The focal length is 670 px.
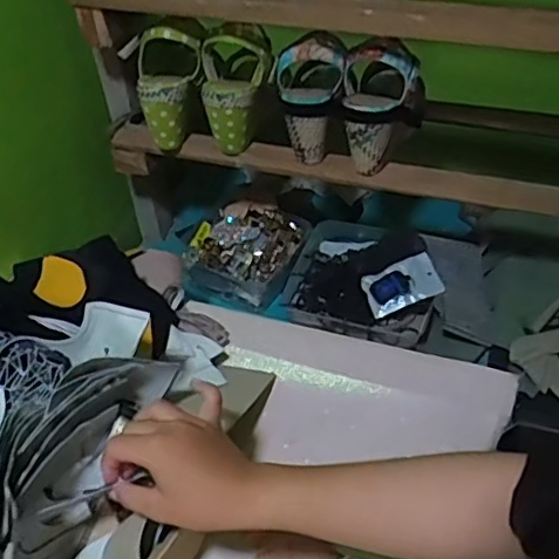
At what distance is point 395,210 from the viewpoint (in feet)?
3.67

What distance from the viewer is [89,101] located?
907 millimetres

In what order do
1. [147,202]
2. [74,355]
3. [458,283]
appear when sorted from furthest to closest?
[147,202] → [458,283] → [74,355]

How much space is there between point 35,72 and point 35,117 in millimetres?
61

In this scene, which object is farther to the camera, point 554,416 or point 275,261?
point 275,261

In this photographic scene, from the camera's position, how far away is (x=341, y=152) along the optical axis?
2.653ft

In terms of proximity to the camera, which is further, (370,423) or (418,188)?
(418,188)

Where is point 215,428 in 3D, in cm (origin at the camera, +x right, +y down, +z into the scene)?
(-5.0, 11.6, 51.9)

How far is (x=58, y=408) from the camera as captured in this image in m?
0.51

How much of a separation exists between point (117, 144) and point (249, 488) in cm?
55.4

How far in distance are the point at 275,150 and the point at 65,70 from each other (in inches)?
11.74

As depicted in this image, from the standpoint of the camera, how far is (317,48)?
70.4 cm

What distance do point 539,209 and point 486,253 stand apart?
0.20 meters

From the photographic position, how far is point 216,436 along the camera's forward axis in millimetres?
500

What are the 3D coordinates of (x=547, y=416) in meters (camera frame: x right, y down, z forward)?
(0.322, 0.165, 0.807)

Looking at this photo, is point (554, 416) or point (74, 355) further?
point (554, 416)

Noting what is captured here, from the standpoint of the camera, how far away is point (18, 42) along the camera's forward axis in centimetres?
80.5

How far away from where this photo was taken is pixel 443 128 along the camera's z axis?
871mm

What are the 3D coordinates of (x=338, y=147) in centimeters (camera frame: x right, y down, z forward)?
(6.9, -15.6, 79.6)

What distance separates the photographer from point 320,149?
786 millimetres

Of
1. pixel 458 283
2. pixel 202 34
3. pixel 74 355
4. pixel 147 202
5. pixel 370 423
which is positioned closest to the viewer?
pixel 74 355

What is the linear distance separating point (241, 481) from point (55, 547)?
0.20 meters

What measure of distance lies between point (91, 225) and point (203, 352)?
384 millimetres
